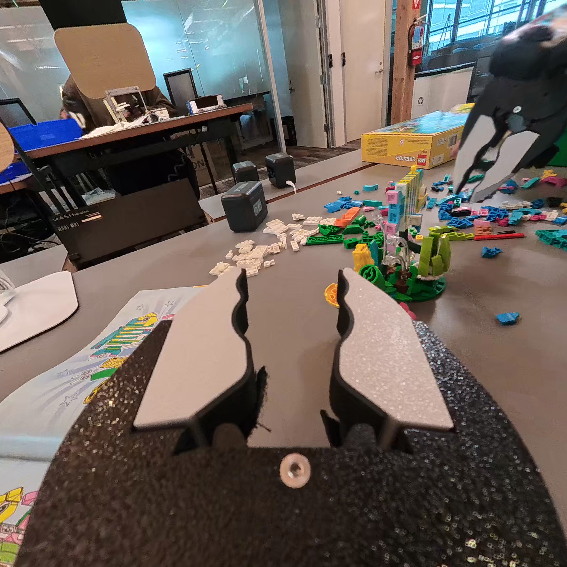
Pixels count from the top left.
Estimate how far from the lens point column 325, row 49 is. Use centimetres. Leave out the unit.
374.4

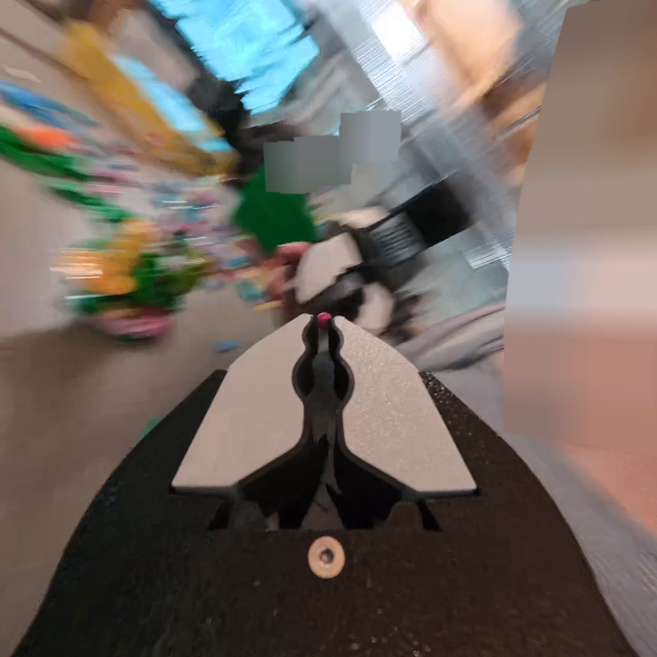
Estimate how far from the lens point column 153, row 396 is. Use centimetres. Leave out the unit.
18.2

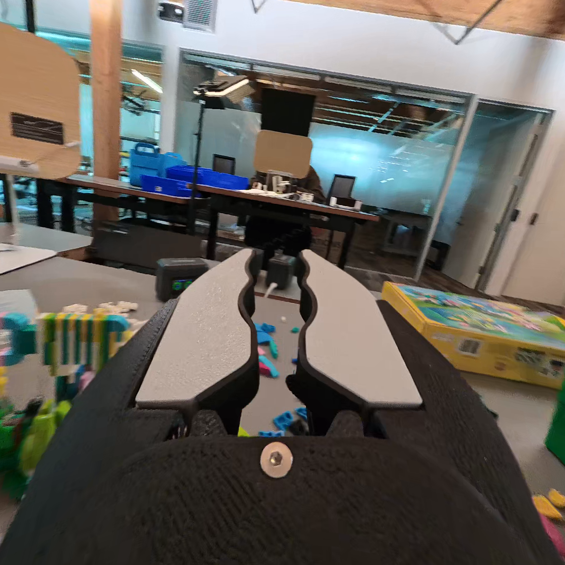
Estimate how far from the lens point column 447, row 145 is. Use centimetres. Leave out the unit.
349.2

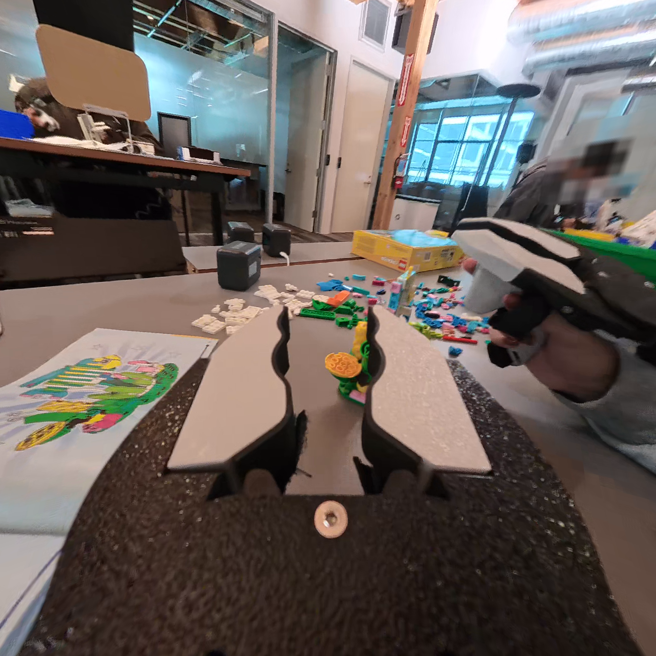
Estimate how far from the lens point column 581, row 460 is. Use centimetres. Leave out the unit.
21.8

